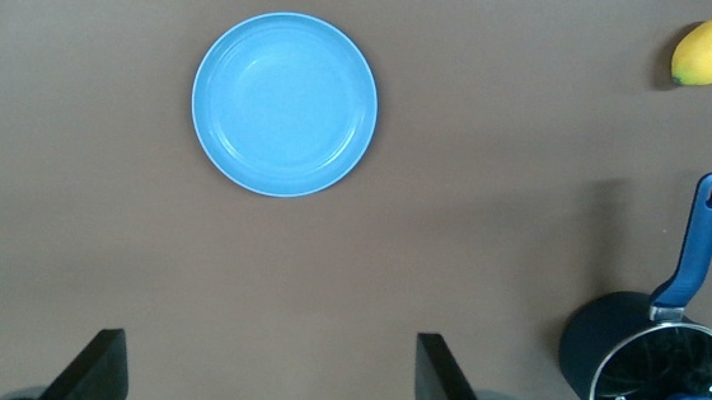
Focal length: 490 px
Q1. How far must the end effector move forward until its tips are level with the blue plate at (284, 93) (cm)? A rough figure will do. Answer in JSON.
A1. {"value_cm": 39}

